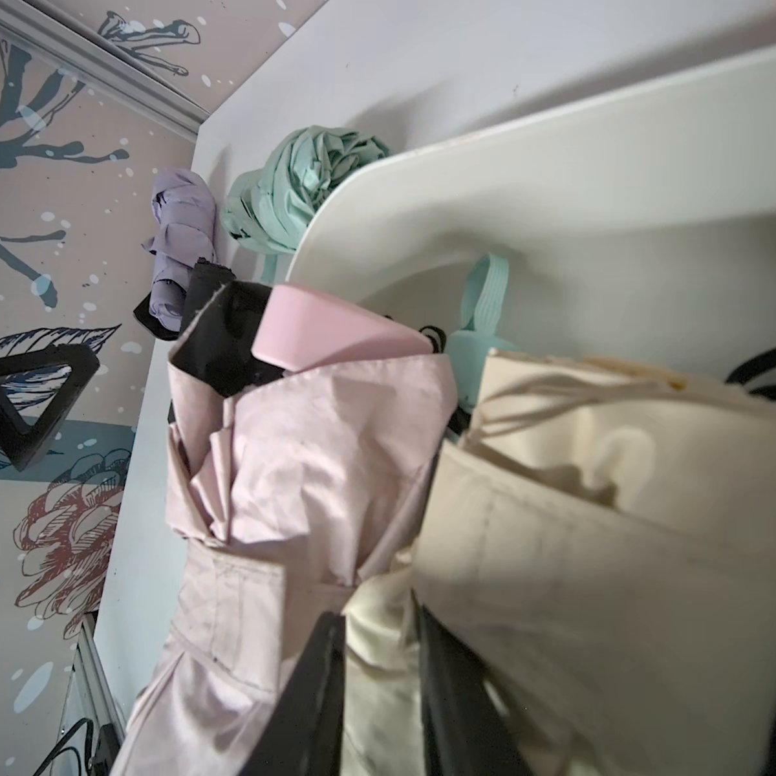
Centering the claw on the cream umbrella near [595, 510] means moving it 32 millimeters right and 43 millimeters up.
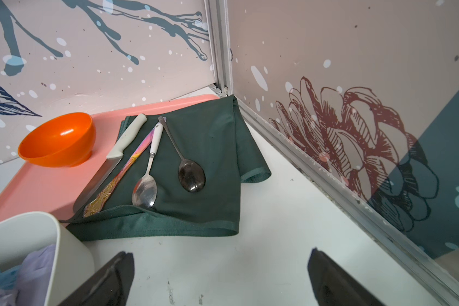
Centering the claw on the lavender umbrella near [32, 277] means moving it 155 millimeters left and 64 millimeters down.
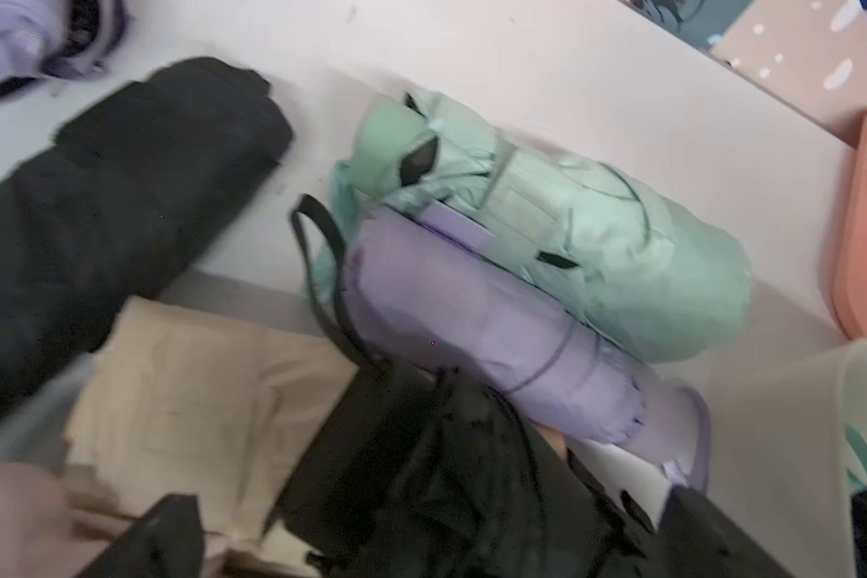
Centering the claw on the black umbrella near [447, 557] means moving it 4 millimeters right and 38 millimeters down.
